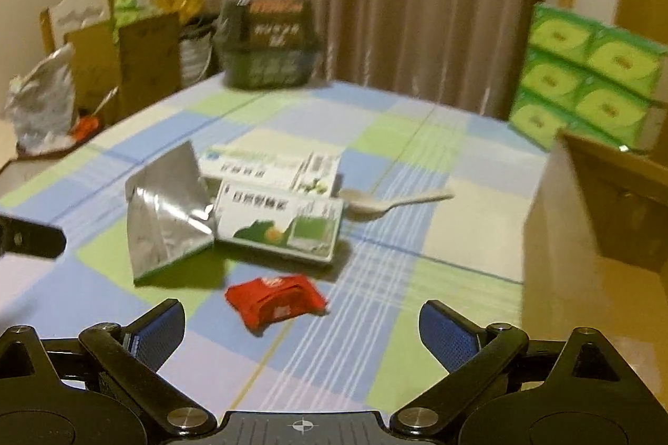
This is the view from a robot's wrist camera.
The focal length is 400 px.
the silver foil pouch depth = 0.317 metres
the dark wrapped basket or the open cardboard box in front = The open cardboard box
nearest to cam (the white plastic spoon|the red snack packet) = The red snack packet
point-to-point distance the open cardboard box at [618, 246]–the red snack packet at [277, 298] = 0.384 metres
the red snack packet breadth = 0.034 metres
